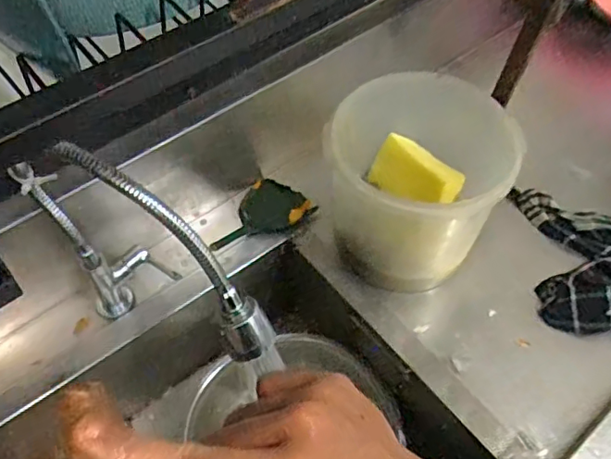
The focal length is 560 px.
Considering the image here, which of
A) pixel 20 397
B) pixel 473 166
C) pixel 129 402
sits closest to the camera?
pixel 20 397

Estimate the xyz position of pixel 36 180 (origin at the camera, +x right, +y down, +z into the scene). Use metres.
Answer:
(-0.263, -0.048, 0.547)

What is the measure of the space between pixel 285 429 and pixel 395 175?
0.512m

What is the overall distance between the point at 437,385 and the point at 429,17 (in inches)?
23.70

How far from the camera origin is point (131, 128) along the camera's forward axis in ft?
1.979

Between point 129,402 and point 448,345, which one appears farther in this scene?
point 129,402

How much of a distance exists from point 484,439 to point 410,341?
0.133m

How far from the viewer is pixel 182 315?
82.4 cm

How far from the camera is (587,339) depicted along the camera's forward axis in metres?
0.672

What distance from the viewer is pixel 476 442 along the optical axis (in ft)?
2.021

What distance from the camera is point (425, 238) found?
648 millimetres

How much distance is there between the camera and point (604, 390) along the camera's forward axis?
0.642 m

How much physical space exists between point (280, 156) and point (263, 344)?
0.376 metres

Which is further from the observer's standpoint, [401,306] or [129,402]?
[129,402]

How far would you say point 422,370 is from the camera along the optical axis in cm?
65.6

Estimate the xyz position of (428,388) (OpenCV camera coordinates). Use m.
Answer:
(0.142, 0.184, 0.647)

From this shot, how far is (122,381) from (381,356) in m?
0.375

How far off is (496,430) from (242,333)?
311 mm

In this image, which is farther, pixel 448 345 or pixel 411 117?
pixel 411 117

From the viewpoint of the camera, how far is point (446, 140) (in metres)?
0.732

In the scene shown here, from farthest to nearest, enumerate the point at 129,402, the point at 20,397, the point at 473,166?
the point at 129,402, the point at 473,166, the point at 20,397

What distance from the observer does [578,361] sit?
65.8 centimetres

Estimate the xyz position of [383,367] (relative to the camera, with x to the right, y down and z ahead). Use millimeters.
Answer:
(97, 172, 696)
